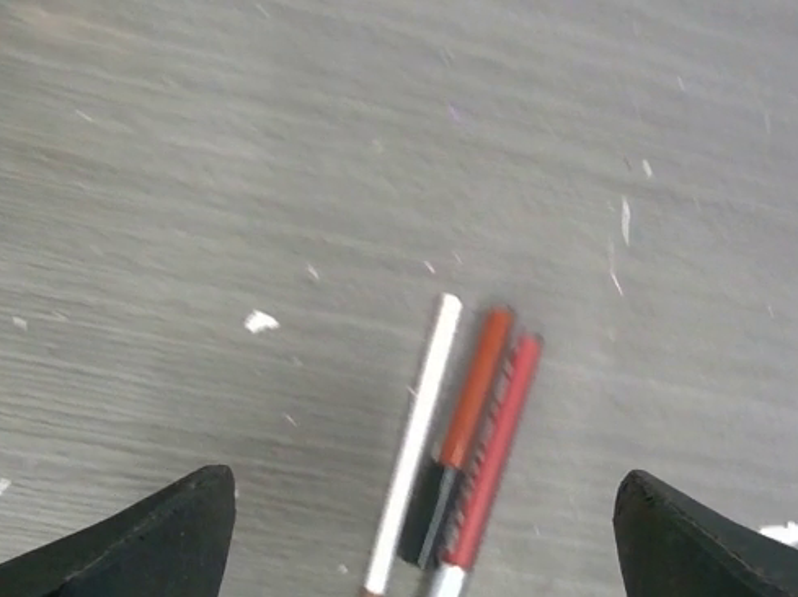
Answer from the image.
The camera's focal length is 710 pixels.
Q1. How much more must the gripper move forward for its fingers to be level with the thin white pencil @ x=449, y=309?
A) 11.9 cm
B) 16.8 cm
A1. A

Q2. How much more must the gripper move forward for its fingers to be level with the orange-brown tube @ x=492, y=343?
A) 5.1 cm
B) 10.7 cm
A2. B

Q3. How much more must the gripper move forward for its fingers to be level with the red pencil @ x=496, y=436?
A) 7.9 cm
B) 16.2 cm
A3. A

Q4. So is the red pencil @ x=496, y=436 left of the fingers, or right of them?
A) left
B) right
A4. B

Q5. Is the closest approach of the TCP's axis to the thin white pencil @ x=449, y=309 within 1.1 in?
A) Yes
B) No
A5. B

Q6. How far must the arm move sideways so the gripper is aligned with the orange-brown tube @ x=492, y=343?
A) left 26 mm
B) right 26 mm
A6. B

